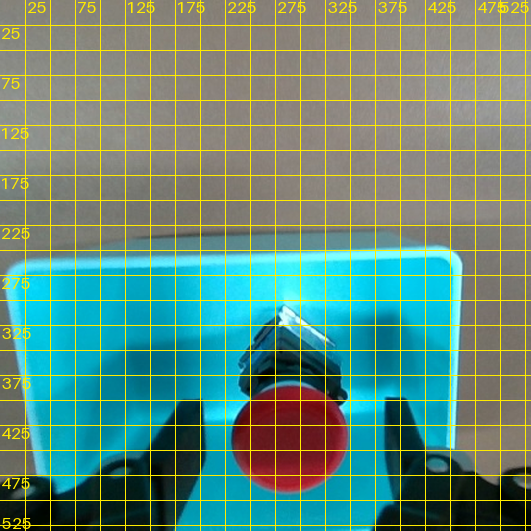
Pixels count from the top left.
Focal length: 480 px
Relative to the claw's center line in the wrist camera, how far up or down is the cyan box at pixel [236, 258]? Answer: Up: 0.058 m.
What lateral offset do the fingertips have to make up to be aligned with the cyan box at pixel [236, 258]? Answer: Left: 0.017 m.
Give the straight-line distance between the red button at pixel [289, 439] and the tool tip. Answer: Around 0.017 m.
